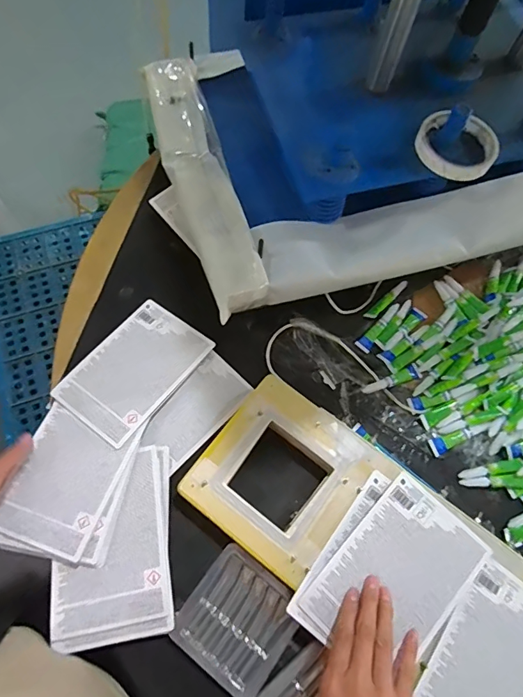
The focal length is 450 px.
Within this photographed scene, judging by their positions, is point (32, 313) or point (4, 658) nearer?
point (4, 658)

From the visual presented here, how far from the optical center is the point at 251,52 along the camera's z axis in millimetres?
579

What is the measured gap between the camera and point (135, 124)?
154.3 centimetres

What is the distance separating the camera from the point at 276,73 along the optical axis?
0.564 meters

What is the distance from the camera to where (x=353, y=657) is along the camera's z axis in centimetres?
38.5

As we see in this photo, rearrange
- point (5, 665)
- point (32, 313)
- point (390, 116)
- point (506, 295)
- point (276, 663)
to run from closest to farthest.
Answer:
point (5, 665)
point (276, 663)
point (390, 116)
point (506, 295)
point (32, 313)

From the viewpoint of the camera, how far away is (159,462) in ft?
1.636

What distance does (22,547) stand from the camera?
45.0 centimetres

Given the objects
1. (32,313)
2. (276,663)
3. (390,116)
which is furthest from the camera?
(32,313)

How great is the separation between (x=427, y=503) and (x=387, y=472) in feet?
0.165

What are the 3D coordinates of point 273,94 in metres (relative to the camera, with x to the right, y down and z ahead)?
(0.015, -0.313, 0.551)

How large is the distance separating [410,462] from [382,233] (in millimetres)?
279

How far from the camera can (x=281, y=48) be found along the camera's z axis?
1.882 ft

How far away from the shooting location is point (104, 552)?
44.9 centimetres

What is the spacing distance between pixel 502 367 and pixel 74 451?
52.0cm

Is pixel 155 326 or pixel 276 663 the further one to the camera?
pixel 155 326

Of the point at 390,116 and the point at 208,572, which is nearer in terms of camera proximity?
the point at 208,572

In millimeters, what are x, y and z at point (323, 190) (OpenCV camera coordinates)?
(68, -172, 488)

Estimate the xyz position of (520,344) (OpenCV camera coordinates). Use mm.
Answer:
(326, -5, 564)

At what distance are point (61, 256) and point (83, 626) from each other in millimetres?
762

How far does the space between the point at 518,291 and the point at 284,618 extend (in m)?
0.500

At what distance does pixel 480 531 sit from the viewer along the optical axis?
0.475m

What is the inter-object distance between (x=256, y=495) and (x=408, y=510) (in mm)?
165
